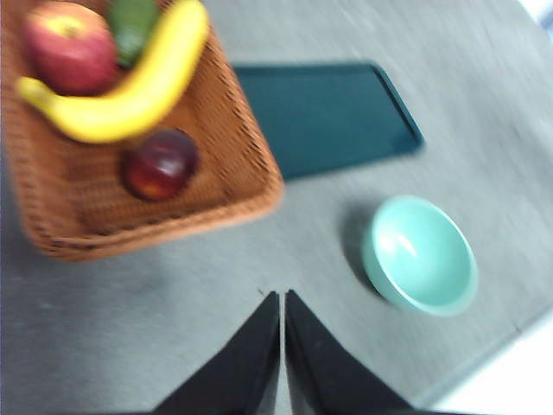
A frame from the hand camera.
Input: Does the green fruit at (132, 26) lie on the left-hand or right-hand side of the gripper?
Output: left
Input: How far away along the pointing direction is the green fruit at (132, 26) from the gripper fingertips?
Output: approx. 30.0 cm
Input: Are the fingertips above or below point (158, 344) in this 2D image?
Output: above
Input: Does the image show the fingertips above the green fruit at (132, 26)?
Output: no
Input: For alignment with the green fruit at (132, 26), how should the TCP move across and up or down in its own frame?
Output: 14.2 cm left and 10.1 cm up
